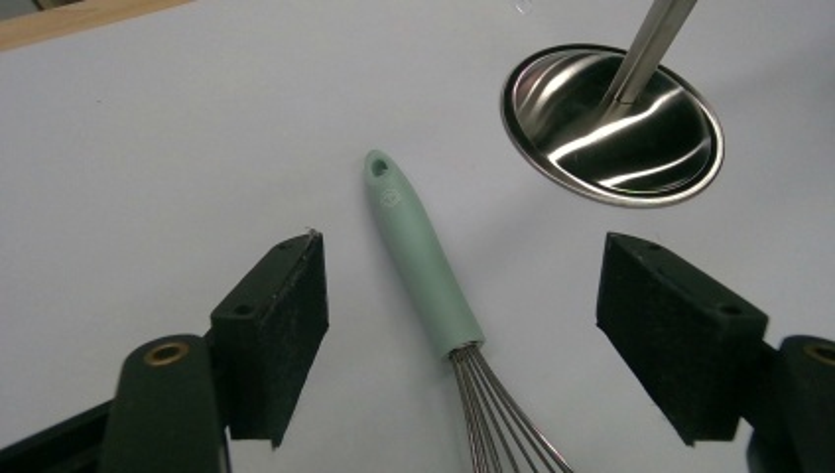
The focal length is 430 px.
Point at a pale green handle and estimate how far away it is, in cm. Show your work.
Pixel: (404, 225)
Endpoints: (396, 261), (439, 241)
Size in the image = √((439 − 396)² + (261 − 241)²) = 47 px
Real size ≈ 2.2 cm
Depth = focal length × real size / size in the image = 430 × 2.2 / 47 = 20.1 cm
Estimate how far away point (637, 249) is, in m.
0.090
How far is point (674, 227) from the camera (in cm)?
24.6
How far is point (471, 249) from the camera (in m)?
0.231
